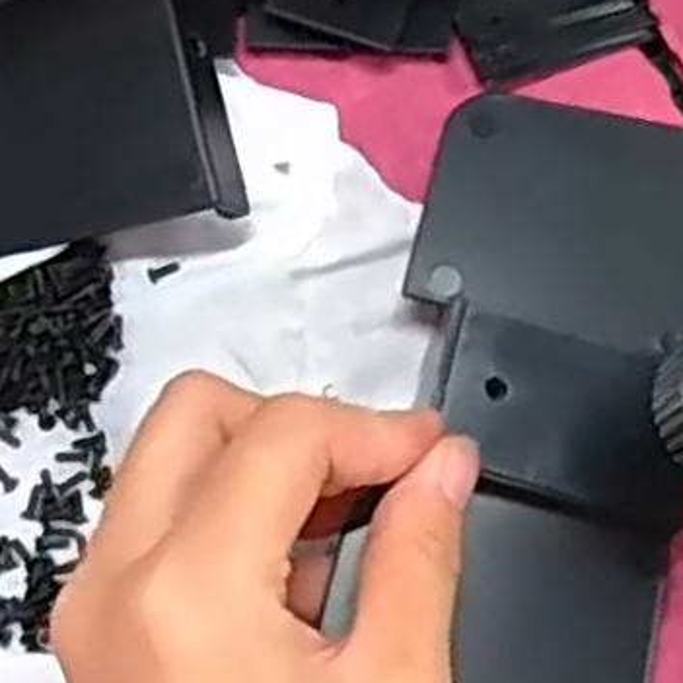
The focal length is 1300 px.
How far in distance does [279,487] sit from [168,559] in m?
0.03

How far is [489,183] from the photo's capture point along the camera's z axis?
1.037 feet

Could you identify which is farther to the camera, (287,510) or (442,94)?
(442,94)

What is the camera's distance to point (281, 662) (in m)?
0.23

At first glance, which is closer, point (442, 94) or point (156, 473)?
point (156, 473)

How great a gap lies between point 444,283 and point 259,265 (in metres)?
0.05

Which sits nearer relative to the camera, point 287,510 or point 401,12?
point 287,510

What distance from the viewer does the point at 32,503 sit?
1.010 ft

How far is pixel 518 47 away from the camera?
1.130 ft

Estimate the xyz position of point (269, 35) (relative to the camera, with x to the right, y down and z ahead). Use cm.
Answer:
(-1.9, -8.2, 34.0)

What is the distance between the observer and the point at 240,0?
1.111 ft

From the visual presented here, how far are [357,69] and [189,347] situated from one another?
89 mm

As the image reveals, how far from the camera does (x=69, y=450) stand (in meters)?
0.31

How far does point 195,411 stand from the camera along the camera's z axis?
0.26 metres

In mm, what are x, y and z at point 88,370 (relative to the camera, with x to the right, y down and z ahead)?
(-61, 7, 314)

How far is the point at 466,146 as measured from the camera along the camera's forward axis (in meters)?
0.32

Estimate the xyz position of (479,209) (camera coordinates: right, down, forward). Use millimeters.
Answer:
(33, -32, 314)

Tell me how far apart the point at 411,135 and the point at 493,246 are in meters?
0.05

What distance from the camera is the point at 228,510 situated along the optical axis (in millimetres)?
231

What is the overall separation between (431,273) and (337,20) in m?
0.08

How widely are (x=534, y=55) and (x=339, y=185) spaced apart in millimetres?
66
